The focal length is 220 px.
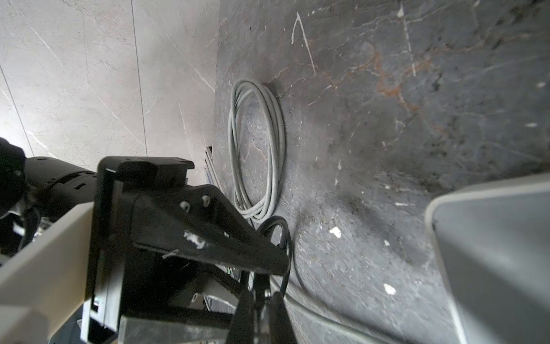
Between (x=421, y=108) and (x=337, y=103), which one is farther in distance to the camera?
(x=337, y=103)

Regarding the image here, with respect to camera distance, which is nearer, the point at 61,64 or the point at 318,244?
the point at 318,244

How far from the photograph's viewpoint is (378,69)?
141mm

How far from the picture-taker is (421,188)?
12.1 centimetres

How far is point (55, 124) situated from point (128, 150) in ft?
0.525

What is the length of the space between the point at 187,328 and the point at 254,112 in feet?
0.887

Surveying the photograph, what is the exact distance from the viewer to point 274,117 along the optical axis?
248mm

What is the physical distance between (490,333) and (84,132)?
747 mm

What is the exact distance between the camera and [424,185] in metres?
0.119

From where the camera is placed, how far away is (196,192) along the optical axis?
138mm

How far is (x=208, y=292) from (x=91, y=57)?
1.948 ft

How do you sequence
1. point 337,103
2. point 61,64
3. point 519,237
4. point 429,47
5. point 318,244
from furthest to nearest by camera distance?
point 61,64, point 318,244, point 337,103, point 429,47, point 519,237

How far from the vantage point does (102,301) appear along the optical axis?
4.26 inches

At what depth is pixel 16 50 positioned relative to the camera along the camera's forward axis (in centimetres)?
42.2

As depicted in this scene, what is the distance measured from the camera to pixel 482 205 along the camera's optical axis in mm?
74

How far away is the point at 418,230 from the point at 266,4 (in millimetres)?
284

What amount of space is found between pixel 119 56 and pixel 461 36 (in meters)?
0.632

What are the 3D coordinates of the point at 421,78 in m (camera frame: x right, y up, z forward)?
(0.076, 0.046, 0.119)

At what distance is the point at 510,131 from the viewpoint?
0.091 m

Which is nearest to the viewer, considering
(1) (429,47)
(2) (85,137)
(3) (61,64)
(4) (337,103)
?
(1) (429,47)

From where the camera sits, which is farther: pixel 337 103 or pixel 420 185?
pixel 337 103

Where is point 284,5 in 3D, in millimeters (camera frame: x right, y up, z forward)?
(9, 165, 235)

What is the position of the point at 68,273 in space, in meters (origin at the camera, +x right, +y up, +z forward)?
(-0.093, -0.043, 0.091)
